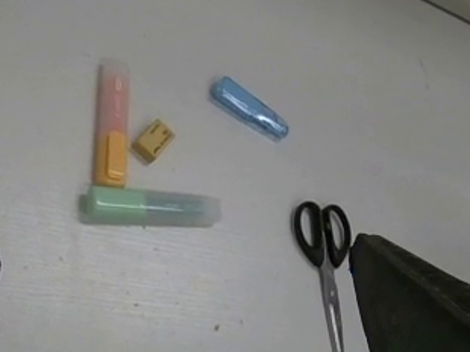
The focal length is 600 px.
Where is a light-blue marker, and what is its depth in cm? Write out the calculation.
Pixel: (249, 108)
Edge pixels: (212, 82), (285, 137)
Size in the image = sqrt((285 - 212)^2 + (137 - 82)^2) = 91 px
Physical size: about 8.9 cm
Depth = focal length * physical size / size in the image = 600 * 8.9 / 91 = 58.7 cm
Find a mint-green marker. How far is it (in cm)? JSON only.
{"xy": [147, 207], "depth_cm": 46.3}
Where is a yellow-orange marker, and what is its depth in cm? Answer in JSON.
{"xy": [111, 141], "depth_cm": 46.8}
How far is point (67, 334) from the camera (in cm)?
41.0
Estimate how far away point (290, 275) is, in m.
0.525
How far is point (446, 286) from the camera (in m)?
0.104
